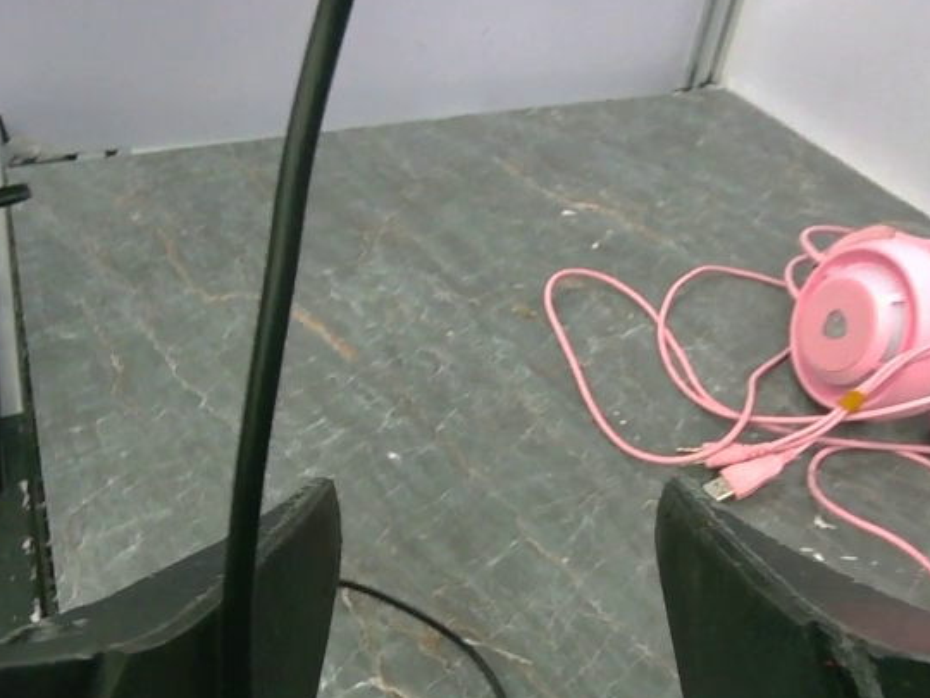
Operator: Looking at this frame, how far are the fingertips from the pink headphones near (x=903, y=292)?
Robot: 330 millimeters
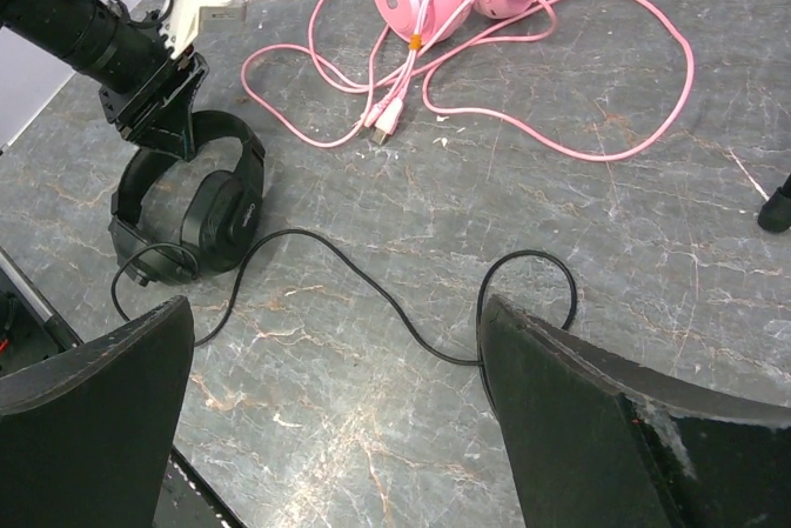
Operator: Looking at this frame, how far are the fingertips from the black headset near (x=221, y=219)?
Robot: 279 millimeters
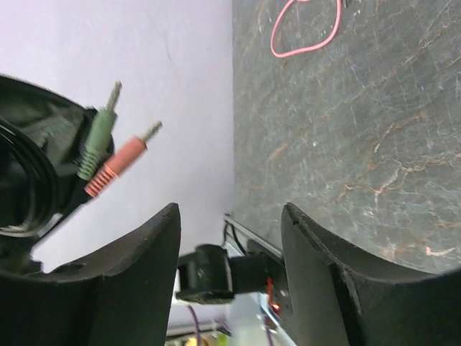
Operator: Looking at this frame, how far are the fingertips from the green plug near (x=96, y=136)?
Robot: 79 millimeters
